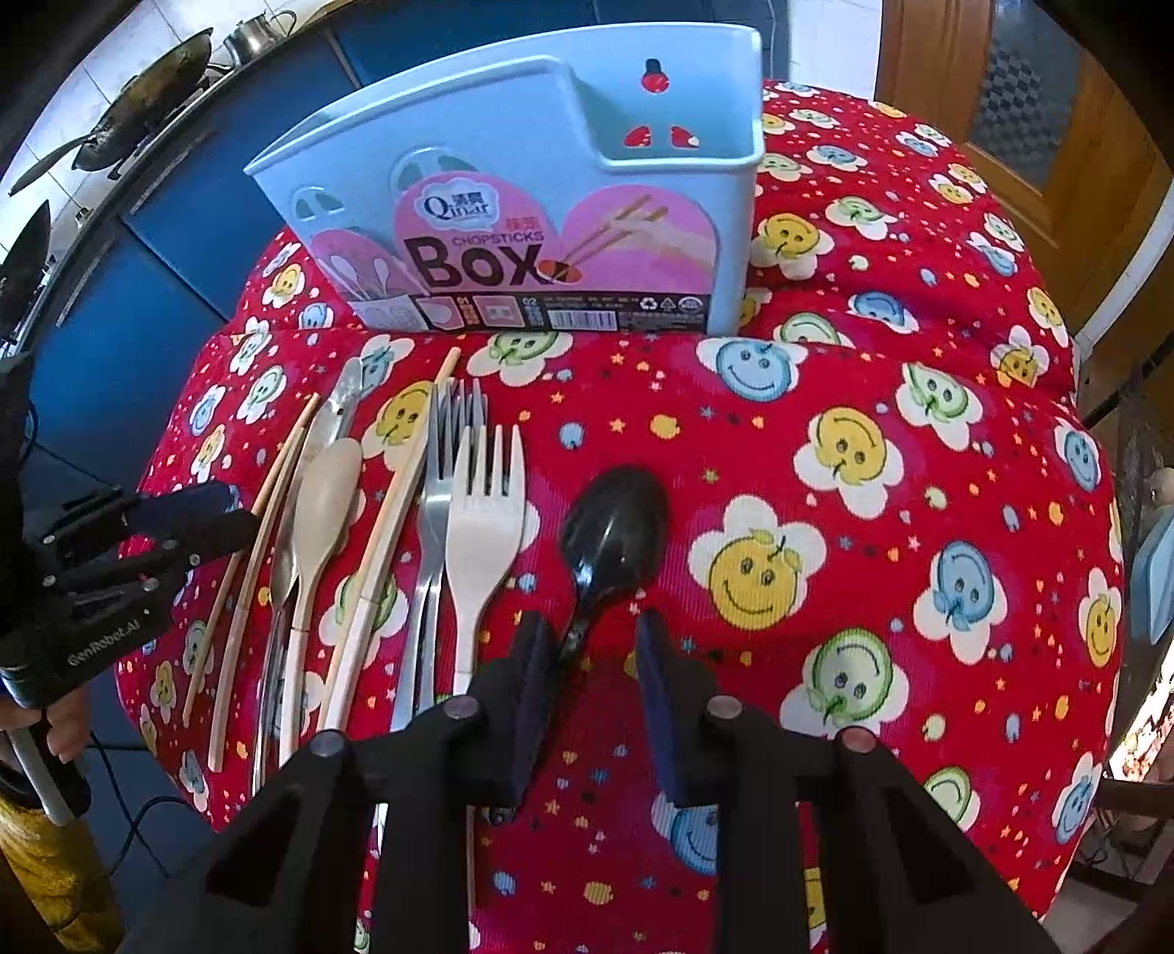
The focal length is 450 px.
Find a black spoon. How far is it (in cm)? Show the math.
Position in the image: (617, 525)
Endpoints: (567, 565), (658, 566)
Apparent size = √((658 − 567)² + (566 − 565)²) = 91 px
True size ≈ 2.5 cm
Depth = focal length × true size ÷ apparent size = 450 × 2.5 ÷ 91 = 12.4 cm
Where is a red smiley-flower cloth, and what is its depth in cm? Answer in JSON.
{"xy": [894, 544], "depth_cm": 11.5}
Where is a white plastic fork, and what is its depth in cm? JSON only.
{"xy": [486, 514], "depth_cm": 14.3}
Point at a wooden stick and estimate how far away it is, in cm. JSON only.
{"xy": [271, 478], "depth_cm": 17.1}
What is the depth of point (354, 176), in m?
0.11
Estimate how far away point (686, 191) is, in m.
0.10
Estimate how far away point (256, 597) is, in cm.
16.0
